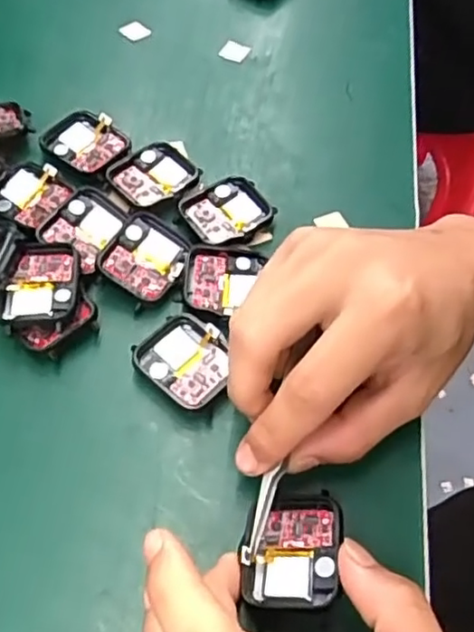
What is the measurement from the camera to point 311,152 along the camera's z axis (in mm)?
365

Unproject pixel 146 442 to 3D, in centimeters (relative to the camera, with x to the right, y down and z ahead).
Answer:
(-3.9, 5.5, 26.7)

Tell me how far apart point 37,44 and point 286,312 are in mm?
285

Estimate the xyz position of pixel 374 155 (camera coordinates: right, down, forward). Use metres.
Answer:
(0.079, -0.092, 0.363)

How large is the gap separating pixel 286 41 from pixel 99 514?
32.3 centimetres

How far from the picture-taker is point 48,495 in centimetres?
25.5

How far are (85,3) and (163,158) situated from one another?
16.2 cm

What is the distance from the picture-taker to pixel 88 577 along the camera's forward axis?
24.0 cm

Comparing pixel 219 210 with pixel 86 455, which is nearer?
pixel 86 455

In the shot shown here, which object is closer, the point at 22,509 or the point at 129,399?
the point at 22,509

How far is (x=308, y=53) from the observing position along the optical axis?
1.358 feet

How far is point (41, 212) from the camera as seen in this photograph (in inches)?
12.72

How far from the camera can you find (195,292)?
0.978ft

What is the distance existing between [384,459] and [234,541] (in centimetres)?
7.5

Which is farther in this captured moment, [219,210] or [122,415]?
[219,210]

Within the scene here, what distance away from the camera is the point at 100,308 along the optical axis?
0.976 ft

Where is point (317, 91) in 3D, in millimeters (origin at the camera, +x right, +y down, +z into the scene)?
(50, -139, 392)

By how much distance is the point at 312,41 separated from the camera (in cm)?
42.4

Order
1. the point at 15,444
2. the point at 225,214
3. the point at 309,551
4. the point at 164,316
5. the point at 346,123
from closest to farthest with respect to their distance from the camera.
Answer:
the point at 309,551 < the point at 15,444 < the point at 164,316 < the point at 225,214 < the point at 346,123

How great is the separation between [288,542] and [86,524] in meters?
0.082

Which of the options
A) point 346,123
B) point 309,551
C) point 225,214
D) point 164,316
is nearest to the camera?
point 309,551

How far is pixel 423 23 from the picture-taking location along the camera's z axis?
0.730 metres

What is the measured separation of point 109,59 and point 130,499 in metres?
0.287
